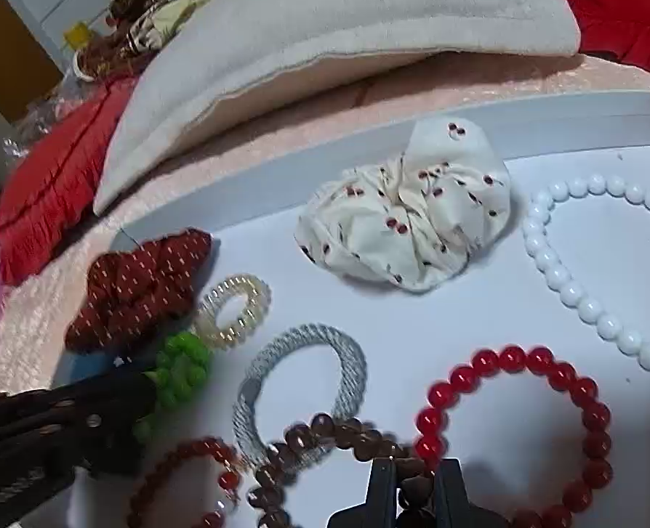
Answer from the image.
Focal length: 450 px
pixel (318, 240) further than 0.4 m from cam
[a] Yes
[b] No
[b]
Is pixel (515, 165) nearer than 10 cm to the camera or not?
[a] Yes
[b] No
[b]
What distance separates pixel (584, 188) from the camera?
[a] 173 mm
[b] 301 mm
[a]
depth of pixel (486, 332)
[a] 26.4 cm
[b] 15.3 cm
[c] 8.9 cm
[b]
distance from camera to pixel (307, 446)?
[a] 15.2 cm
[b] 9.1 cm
[a]
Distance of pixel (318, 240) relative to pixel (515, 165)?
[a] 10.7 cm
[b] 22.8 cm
[a]
